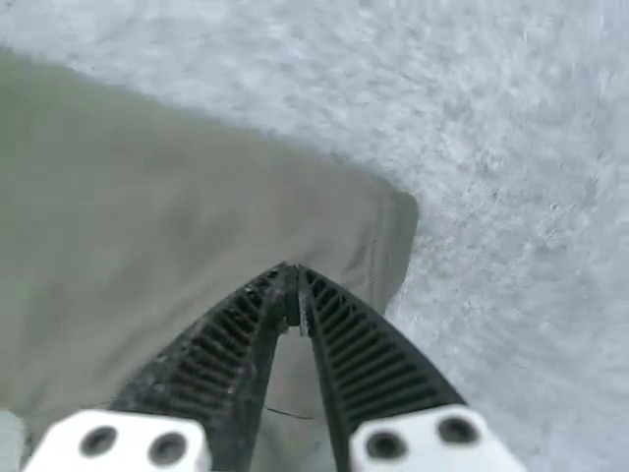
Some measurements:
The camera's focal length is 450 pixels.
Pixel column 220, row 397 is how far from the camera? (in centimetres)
Around 8.7 cm.
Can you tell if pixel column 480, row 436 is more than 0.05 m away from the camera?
yes
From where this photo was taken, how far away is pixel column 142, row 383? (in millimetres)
Approximately 89 mm.
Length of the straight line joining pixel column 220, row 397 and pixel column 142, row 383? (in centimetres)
~1.6 cm
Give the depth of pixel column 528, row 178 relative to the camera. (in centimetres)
About 22.6 cm from the camera.
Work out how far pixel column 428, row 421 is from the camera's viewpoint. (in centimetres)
I'd say 7.7 cm.
